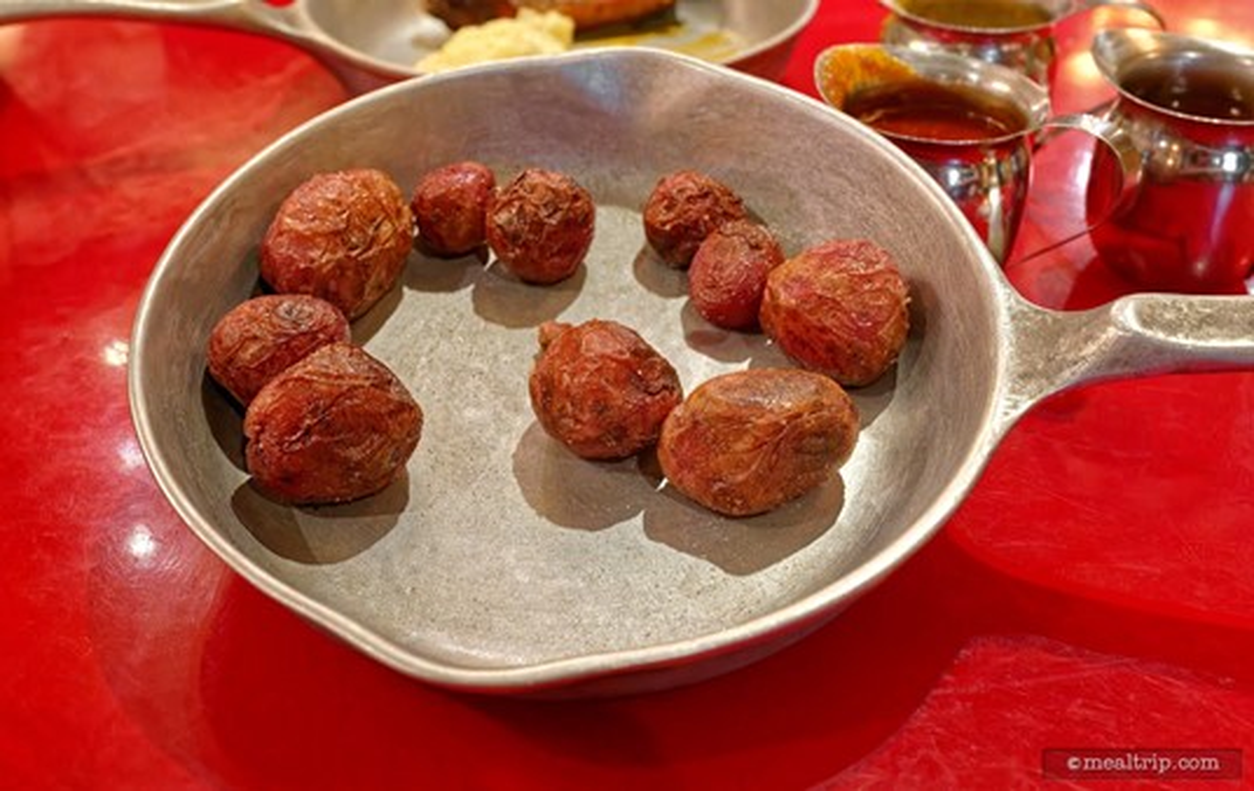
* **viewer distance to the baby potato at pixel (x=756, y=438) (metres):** 0.391
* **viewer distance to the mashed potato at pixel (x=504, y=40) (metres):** 0.587
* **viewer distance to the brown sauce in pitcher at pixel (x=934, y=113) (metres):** 0.504
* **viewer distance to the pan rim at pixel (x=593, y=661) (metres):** 0.341
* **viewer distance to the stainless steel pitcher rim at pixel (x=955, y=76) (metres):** 0.502
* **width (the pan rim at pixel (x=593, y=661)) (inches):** 7.0
